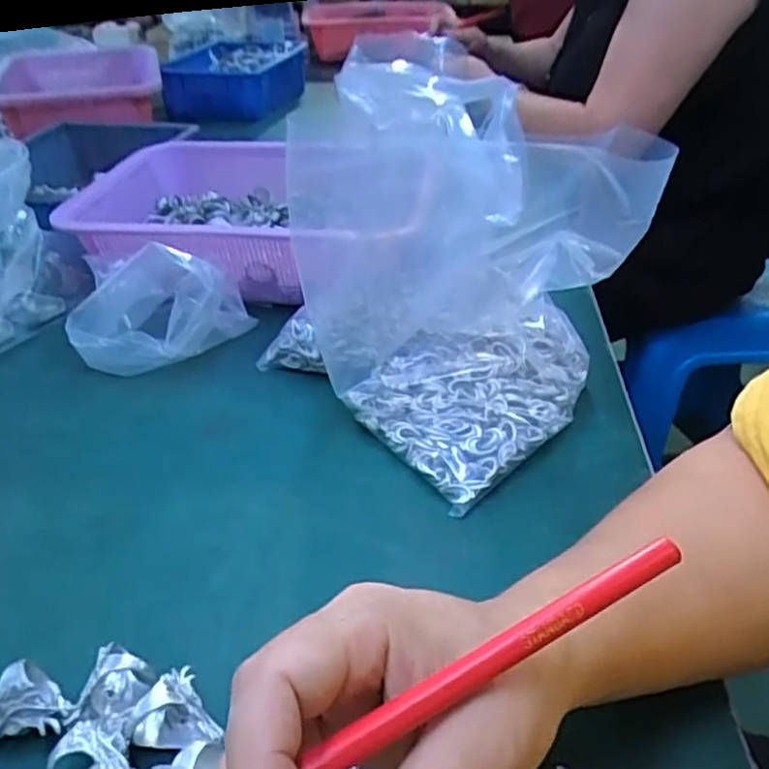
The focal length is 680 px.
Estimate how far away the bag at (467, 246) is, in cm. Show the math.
Edge pixels: (640, 133), (458, 517)
Physical span ≈ 26.8 cm
Span in pixels = √((640 - 458)² + (517 - 133)²) = 425 px
Distance from the camera = focal length × physical span / span in pixels = 680 × 26.8 / 425 = 42.9 cm
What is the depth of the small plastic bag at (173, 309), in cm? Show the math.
Edge pixels: (67, 338), (233, 281)
Physical span ≈ 13.1 cm
Span in pixels = √((233 - 67)² + (338 - 281)²) = 176 px
Distance from the camera = focal length × physical span / span in pixels = 680 × 13.1 / 176 = 50.6 cm
